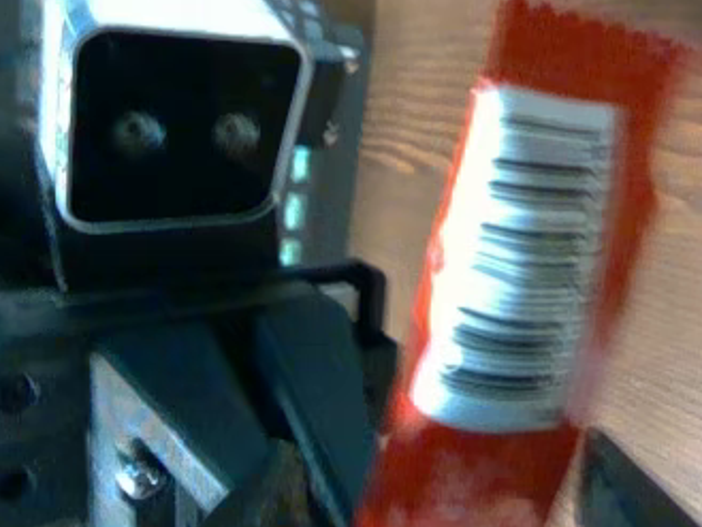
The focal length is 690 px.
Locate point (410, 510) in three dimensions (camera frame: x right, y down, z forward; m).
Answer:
(0.006, 0.026, 0.072)

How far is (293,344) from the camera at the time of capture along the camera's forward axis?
13.9 centimetres

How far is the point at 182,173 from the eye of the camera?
135 millimetres

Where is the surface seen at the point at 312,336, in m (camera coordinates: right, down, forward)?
(-0.007, 0.015, 0.142)

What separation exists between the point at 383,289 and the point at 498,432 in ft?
0.38

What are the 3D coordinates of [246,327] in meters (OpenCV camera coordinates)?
(-0.020, 0.013, 0.143)

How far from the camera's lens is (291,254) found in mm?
533

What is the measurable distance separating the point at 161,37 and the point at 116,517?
0.09m

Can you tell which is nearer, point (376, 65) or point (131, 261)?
point (131, 261)

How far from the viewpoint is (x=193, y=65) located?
120 millimetres

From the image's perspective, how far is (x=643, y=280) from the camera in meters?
0.30

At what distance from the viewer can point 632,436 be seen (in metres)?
0.31

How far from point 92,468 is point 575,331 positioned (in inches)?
4.29

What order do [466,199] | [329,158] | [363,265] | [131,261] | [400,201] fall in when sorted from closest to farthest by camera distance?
[466,199]
[131,261]
[363,265]
[400,201]
[329,158]

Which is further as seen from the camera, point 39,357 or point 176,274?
point 176,274

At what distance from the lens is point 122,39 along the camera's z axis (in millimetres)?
112

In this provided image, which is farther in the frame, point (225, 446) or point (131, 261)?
point (131, 261)

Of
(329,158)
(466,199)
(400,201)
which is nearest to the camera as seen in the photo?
(466,199)

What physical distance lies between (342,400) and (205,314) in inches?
1.27

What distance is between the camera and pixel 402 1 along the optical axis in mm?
492

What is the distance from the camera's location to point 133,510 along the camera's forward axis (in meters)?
0.13

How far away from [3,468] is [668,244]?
26.1 centimetres

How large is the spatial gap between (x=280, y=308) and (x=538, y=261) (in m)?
0.09
